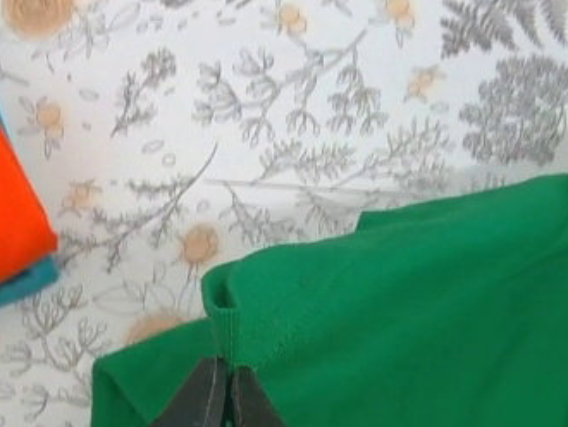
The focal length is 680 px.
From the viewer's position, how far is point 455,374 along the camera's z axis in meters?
0.32

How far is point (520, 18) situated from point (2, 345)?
0.32m

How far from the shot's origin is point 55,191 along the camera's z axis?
34.4cm

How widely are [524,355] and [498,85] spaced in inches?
5.57

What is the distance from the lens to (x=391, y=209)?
34.9 centimetres

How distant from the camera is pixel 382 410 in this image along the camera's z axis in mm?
309

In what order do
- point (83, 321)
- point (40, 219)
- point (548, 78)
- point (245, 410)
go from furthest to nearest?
point (548, 78), point (83, 321), point (40, 219), point (245, 410)

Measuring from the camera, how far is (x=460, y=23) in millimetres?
379

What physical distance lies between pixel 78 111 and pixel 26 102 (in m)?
0.03

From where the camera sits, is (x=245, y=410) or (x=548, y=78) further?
(x=548, y=78)

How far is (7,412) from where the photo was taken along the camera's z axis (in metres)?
0.31

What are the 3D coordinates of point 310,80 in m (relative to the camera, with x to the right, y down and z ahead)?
(0.013, -0.069, 0.367)

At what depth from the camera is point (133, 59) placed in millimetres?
366

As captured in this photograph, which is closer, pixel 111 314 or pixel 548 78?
pixel 111 314

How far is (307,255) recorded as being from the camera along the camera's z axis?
0.760ft

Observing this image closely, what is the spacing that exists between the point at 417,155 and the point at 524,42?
86mm

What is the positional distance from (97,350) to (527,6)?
0.29 m

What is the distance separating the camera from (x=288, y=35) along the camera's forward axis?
373mm

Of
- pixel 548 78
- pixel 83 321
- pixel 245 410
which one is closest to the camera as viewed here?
pixel 245 410

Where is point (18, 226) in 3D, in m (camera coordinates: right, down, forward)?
(-0.120, 0.006, 0.298)

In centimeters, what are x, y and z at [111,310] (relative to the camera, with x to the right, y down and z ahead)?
(-8.6, 4.8, 32.9)

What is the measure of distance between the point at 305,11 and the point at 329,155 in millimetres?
82
